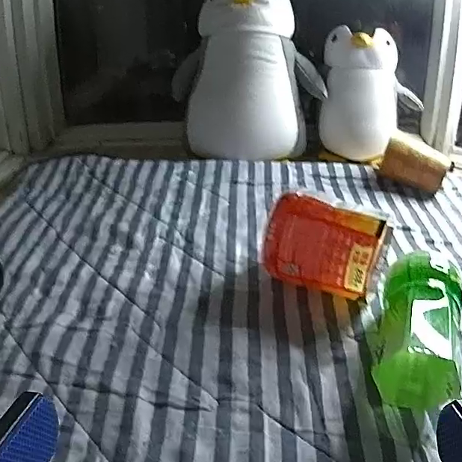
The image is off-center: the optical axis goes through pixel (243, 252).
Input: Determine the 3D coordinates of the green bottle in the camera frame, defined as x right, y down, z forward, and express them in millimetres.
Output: (111, 72, 282)
